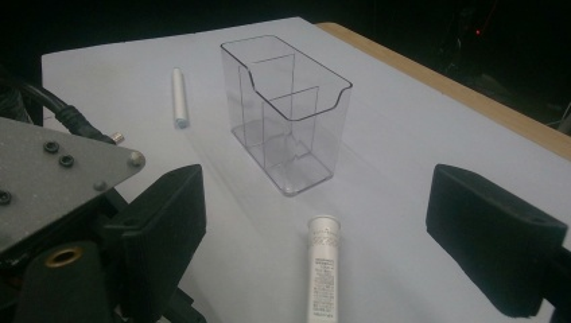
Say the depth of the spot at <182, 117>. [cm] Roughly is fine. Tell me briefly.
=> Depth: 35 centimetres.
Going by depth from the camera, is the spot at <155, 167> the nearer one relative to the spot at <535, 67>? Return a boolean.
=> true
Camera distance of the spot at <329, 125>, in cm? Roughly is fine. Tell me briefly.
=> It's 24 centimetres away.
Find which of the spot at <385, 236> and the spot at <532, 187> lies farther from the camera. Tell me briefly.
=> Farther: the spot at <532, 187>
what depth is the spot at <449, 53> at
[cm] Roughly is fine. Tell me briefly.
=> Approximately 173 centimetres.
